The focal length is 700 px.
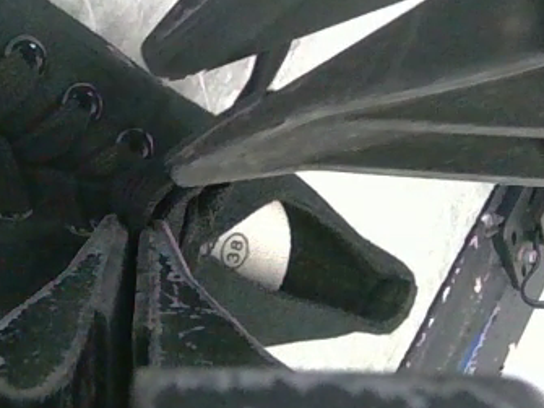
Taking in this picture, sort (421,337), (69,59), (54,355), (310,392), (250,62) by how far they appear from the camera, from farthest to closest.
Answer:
1. (421,337)
2. (250,62)
3. (69,59)
4. (54,355)
5. (310,392)

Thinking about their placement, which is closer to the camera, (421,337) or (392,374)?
(392,374)

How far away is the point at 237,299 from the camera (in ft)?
0.616

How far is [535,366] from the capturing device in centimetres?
56.9

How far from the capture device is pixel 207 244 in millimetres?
174

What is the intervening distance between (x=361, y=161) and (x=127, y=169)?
0.053 m

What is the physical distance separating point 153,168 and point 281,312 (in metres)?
0.065

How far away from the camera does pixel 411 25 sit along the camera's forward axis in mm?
103

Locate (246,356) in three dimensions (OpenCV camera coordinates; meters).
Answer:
(-0.003, 0.017, 0.081)

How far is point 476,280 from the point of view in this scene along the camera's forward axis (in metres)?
0.458

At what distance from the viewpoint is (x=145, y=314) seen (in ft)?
0.305

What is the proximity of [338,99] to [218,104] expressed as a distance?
0.473ft

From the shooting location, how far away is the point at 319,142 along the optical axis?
126 millimetres

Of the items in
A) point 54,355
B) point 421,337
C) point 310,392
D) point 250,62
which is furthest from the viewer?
point 421,337

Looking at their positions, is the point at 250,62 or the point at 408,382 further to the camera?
the point at 250,62

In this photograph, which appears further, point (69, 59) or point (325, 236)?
point (325, 236)

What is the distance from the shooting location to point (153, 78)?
165mm

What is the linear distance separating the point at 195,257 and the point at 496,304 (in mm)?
359

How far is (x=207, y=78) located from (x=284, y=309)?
8.9 centimetres

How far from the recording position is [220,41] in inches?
5.79

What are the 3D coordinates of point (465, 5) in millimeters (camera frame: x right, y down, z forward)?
(26, -27, 98)

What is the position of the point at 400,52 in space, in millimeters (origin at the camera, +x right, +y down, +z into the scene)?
(18, -22, 105)

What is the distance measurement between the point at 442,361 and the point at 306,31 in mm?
326
